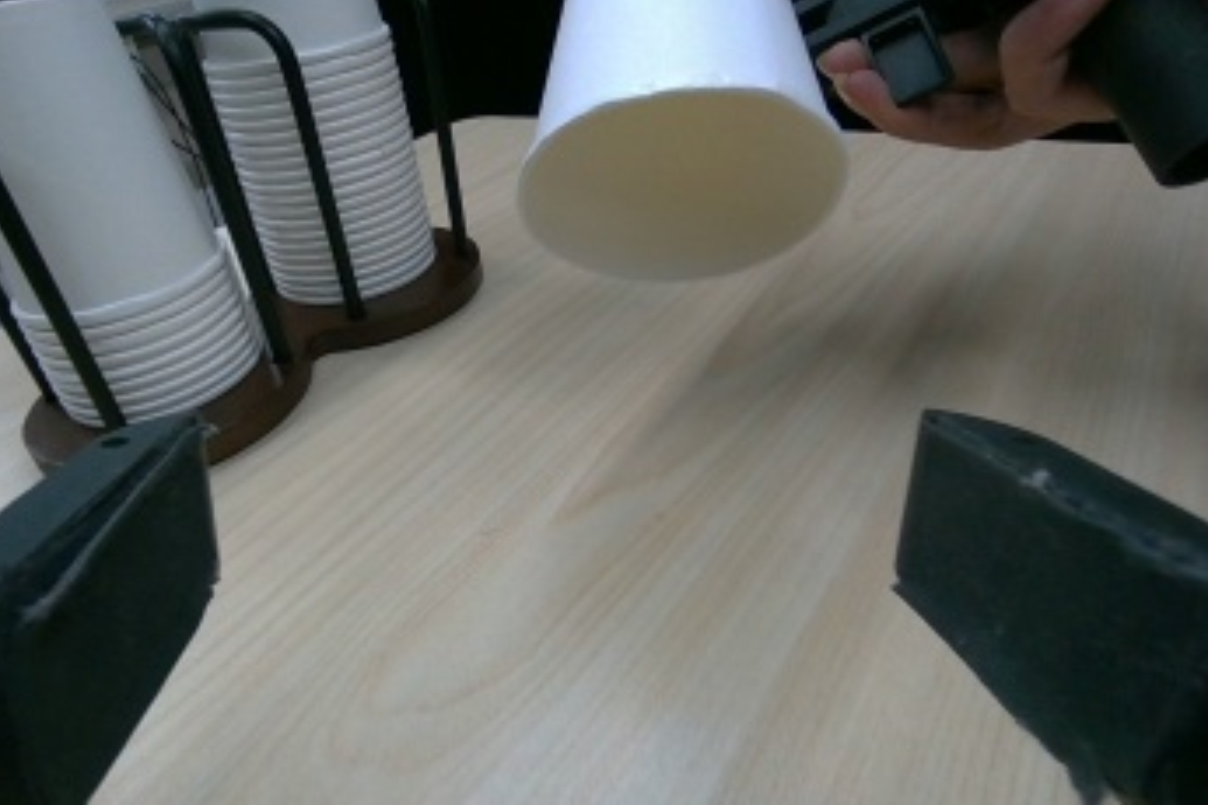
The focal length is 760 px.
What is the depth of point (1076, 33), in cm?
18.3
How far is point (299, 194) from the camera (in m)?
0.29
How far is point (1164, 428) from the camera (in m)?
0.21
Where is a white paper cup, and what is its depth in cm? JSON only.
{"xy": [684, 166], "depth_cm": 17.5}
